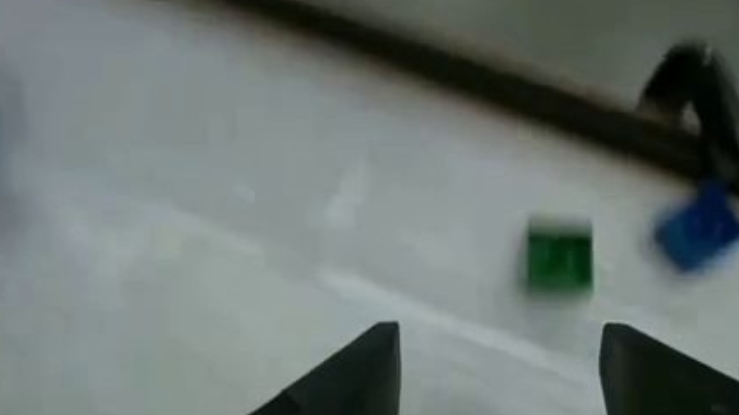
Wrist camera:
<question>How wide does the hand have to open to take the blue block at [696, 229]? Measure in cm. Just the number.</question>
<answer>4.0</answer>
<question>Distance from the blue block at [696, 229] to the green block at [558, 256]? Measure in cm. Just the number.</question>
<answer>6.8</answer>
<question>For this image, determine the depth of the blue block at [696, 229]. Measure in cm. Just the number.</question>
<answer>27.1</answer>
